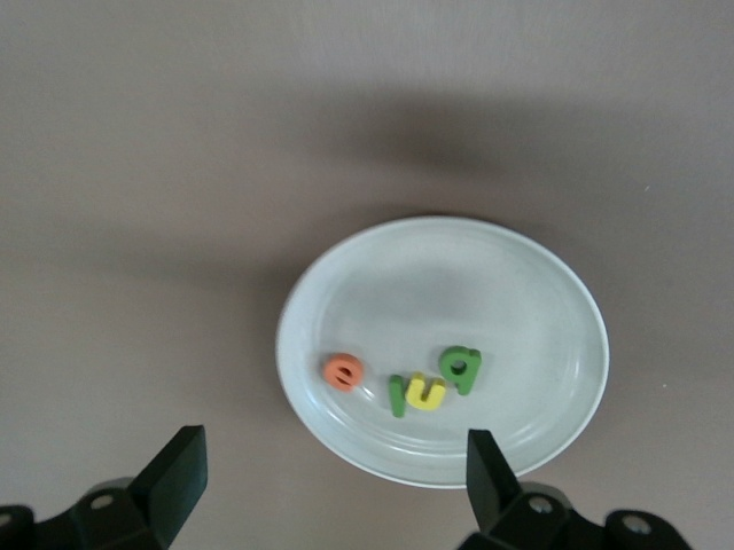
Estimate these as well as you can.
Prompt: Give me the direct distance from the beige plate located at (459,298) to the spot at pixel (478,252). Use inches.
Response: That's roughly 1.3 in.

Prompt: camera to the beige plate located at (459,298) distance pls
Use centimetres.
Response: The depth is 27.1 cm.

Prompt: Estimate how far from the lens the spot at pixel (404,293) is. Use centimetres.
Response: I'd estimate 27.5 cm.

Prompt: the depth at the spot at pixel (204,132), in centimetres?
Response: 25.4 cm, roughly.

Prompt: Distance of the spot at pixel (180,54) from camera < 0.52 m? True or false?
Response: true

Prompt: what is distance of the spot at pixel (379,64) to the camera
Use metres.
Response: The spot at pixel (379,64) sits about 0.227 m away.

